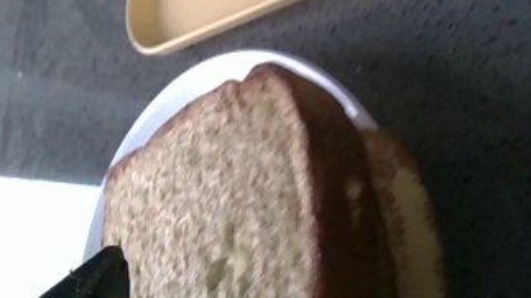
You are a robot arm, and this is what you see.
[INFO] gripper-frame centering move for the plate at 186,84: Left: 76 millimetres, then down: 57 millimetres.
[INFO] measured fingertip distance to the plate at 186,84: 198 millimetres.
